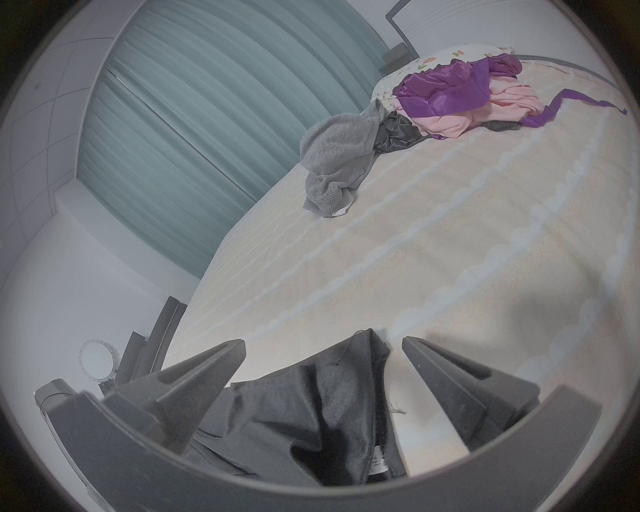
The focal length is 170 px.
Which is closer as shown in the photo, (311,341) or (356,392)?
(356,392)

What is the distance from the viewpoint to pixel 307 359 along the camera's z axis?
0.496 ft

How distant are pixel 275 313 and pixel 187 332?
60.0cm

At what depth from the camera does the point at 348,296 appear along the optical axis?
173mm

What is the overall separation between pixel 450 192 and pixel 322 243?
0.182 metres

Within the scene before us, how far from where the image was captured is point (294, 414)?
12.0 centimetres

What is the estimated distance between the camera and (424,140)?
0.797ft

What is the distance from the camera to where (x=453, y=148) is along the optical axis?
0.182m

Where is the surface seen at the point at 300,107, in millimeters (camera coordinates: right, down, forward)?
(-143, -1133, 1067)

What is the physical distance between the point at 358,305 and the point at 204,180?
6.048 ft

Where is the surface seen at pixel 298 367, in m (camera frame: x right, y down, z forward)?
(-0.019, 0.104, 0.143)

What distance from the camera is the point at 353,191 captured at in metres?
0.298

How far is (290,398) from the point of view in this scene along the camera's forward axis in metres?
0.132

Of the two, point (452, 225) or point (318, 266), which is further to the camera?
point (318, 266)

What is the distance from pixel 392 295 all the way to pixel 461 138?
25.9cm

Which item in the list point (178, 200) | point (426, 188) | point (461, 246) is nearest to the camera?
point (461, 246)

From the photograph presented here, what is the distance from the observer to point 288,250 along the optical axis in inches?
13.00

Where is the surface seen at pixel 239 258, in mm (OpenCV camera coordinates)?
(-276, 8, 564)

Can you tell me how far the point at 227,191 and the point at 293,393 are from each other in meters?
1.770

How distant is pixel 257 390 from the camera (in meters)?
0.164

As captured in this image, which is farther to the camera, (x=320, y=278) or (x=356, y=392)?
(x=320, y=278)

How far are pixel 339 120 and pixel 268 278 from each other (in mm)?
340

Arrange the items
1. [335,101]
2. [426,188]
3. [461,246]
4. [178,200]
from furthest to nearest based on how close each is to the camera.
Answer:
[178,200]
[335,101]
[426,188]
[461,246]
